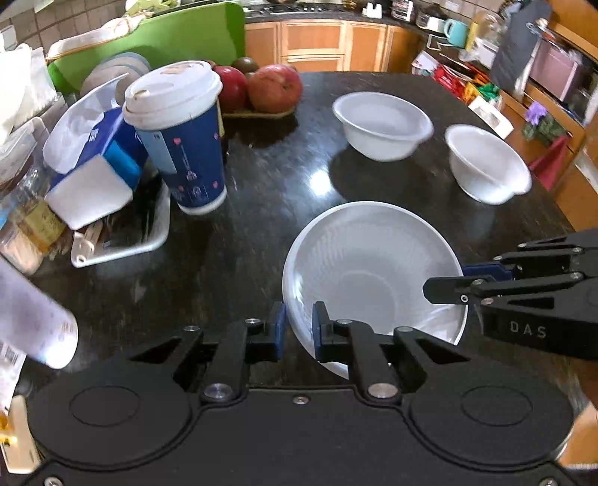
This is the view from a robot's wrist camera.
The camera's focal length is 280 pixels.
- distance camera to the dark bench at pixel 262,180: 32.7 centimeters
- the held bowl at pixel 370,277 observed depth: 21.0 centimeters
- range the spot at pixel 335,230 to the spot at pixel 524,243: 28.6 centimeters
- the spot at pixel 219,181 z-depth: 28.2 centimeters
- the spot at pixel 254,285 distance to camera: 24.9 centimeters
